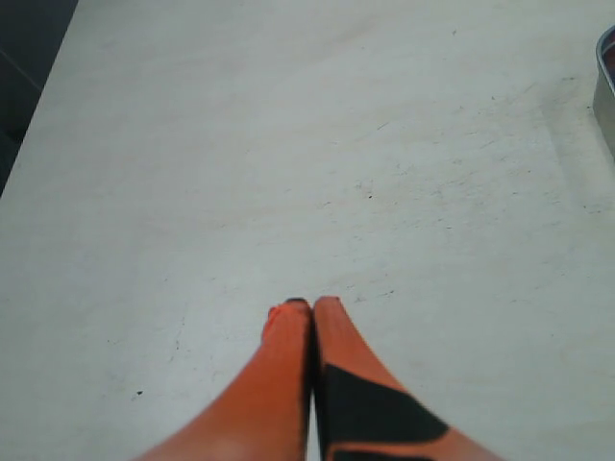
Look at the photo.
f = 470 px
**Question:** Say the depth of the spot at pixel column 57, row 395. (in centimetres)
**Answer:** 38.3

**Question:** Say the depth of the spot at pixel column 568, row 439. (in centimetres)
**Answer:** 28.9

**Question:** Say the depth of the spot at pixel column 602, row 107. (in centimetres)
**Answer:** 37.0

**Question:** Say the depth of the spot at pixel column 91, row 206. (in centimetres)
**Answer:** 48.1

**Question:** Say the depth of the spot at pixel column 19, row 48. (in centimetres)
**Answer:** 107.7

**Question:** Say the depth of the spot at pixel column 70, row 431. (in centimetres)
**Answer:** 36.5

